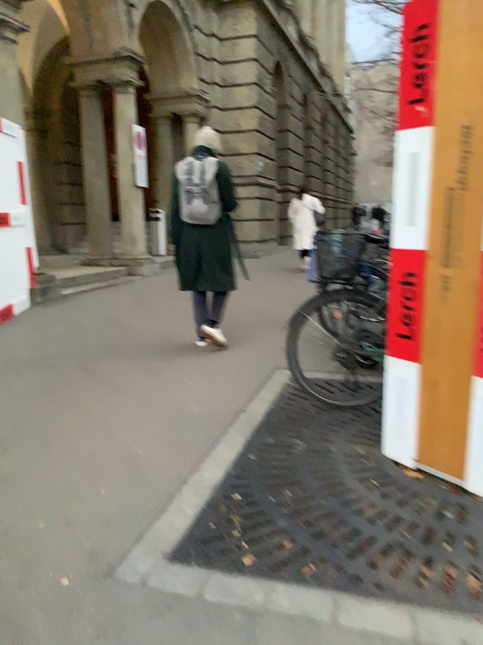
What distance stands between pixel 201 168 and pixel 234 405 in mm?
1942

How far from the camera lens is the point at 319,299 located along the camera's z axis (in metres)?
3.19

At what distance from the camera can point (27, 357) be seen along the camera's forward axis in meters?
4.23

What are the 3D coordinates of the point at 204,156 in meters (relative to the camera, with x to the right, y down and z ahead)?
(-0.29, -1.27, 4.27)

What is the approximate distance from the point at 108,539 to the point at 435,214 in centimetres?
180

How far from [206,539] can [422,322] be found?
127 cm

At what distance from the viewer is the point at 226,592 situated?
5.49ft

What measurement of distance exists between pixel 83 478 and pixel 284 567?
3.40 feet

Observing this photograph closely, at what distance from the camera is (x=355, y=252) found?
3.04 meters

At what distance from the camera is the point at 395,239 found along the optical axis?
238cm

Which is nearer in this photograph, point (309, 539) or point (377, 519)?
point (309, 539)

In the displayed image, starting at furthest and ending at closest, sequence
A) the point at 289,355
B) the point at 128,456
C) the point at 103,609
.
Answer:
the point at 289,355 → the point at 128,456 → the point at 103,609

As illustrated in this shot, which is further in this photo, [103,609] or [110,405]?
[110,405]

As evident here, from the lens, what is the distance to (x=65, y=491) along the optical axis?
89.1 inches

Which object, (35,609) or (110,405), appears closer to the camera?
(35,609)

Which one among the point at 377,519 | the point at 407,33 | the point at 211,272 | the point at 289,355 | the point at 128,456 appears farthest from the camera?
the point at 211,272

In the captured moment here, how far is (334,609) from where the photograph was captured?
1.59 m

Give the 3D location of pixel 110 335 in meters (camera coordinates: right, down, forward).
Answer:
(-1.18, 0.18, 4.86)

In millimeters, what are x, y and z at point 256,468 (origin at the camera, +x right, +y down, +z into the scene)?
(75, 707, 2469)

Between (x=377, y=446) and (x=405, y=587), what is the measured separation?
1036mm

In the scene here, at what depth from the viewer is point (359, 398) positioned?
133 inches

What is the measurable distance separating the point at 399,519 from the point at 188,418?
134cm

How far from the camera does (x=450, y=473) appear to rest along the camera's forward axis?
2318 mm
